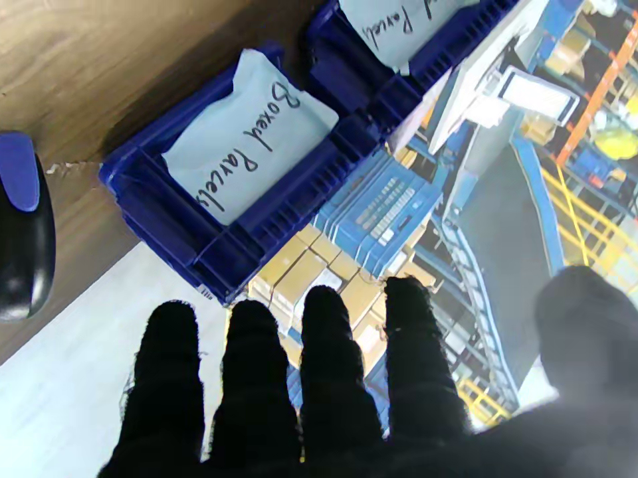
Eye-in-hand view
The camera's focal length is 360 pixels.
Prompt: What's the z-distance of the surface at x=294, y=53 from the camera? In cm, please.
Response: 39.8 cm.

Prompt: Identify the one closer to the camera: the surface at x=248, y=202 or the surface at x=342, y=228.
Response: The surface at x=248, y=202.

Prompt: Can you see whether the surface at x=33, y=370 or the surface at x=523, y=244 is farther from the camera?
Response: The surface at x=523, y=244.

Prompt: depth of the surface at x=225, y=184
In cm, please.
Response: 29.4 cm.

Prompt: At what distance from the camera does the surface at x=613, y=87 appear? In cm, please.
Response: 79.3 cm.

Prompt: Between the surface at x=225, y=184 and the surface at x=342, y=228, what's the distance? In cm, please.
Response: 33.1 cm.

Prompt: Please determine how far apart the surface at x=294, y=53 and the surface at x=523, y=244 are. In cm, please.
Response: 55.7 cm.

